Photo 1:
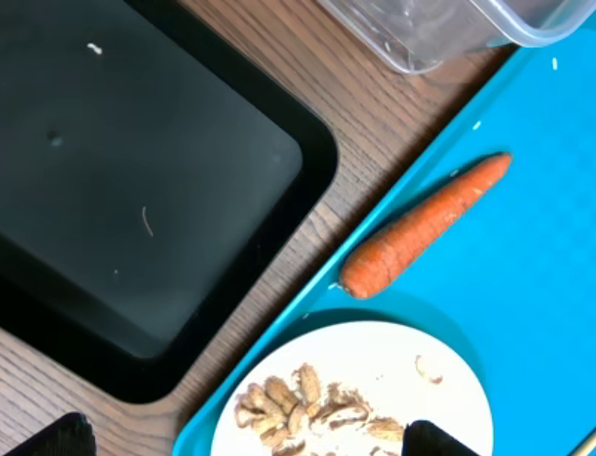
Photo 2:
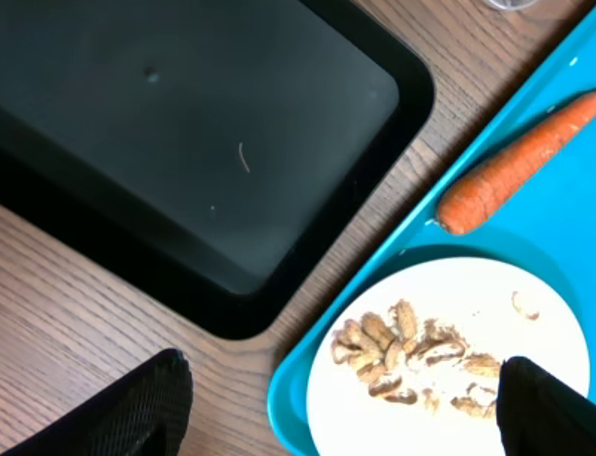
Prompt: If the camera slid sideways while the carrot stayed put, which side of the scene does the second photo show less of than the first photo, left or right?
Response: right

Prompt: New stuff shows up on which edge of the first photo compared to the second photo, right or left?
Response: right

